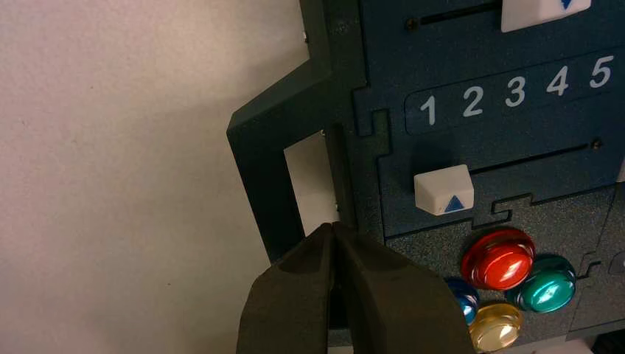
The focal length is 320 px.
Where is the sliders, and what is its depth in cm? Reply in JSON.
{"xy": [444, 190], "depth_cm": 10.6}
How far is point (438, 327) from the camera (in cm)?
6.9
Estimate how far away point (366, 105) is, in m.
0.10
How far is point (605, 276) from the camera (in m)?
0.16
